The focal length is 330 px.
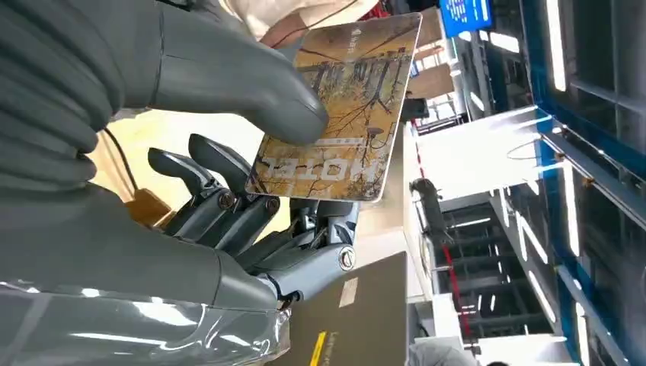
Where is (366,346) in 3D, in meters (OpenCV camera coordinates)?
(0.057, 0.217, 0.442)

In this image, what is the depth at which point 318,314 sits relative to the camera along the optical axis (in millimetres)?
561

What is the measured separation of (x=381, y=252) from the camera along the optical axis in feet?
2.401

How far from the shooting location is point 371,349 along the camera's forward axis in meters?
0.433

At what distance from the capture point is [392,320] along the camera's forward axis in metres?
0.455

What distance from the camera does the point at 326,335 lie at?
0.506 meters

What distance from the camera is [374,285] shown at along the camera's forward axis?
545mm

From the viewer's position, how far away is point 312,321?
0.555 meters

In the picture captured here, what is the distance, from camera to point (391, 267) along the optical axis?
1.843 ft

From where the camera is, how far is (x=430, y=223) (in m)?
0.897
